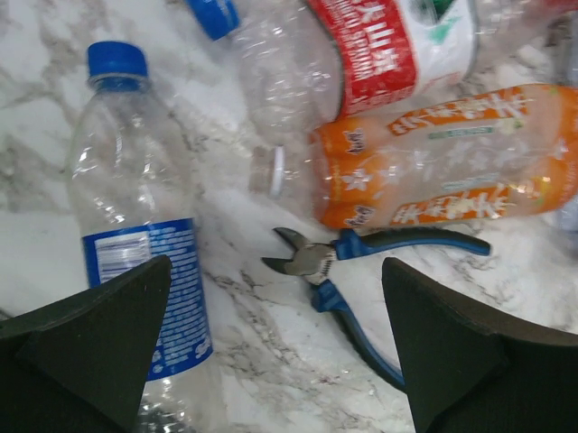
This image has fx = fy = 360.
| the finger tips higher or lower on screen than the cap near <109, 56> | lower |
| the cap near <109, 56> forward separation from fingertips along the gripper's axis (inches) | 4 |
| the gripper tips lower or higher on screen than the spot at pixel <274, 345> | higher |
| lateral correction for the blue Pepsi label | left |
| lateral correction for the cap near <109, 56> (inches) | 3 left |
